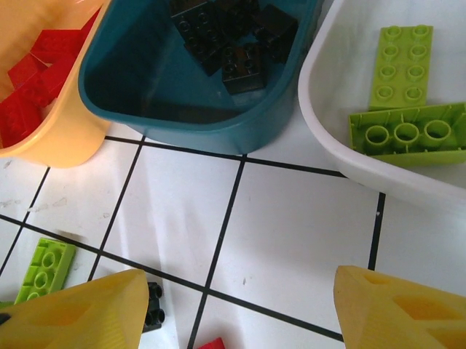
[request] Suppose a grasp at the current spot misses the lime green brick at pixel 52,258. Seen from the camera, which side of the lime green brick at pixel 52,258 did the empty grasp land on, left or right?
[reply] right
[request] In the camera's view, which direction should the gripper travel to get farther from the lime green lego at pixel 400,80, right or left?
[reply] left
[request] Which of the lime green brick at pixel 52,258 or the lime green lego at pixel 400,80 does not have the other one to its left, from the camera's view?
[reply] the lime green brick
[request] If pixels are streamed from the bottom row upward, does the lime green brick at pixel 52,258 arrive before the lime green lego at pixel 400,80?
[reply] yes
[request] After a pan to centre the white tub at pixel 336,78 that goes twice as far as needed, on which side of centre does the white tub at pixel 336,78 end up, left or right?
[reply] left
[request] After turning the picture upside down, would the lime green brick at pixel 52,258 end up nearer the bottom edge than the lime green lego at pixel 400,80?
[reply] no
